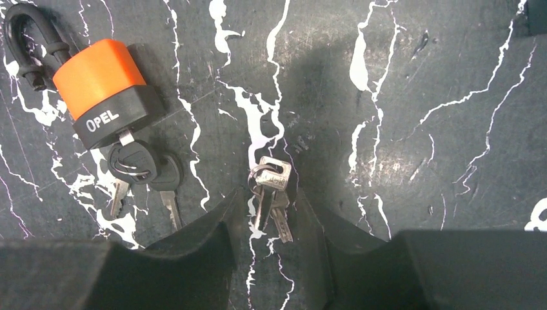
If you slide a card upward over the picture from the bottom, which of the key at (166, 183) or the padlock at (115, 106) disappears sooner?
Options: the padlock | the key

the key

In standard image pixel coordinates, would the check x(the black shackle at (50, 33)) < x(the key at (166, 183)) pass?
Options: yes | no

yes

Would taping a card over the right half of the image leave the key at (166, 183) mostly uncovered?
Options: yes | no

yes

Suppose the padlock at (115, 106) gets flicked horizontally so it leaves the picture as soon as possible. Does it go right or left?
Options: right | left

left

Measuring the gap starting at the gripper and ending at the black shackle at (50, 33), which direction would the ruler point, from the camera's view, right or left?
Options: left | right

left

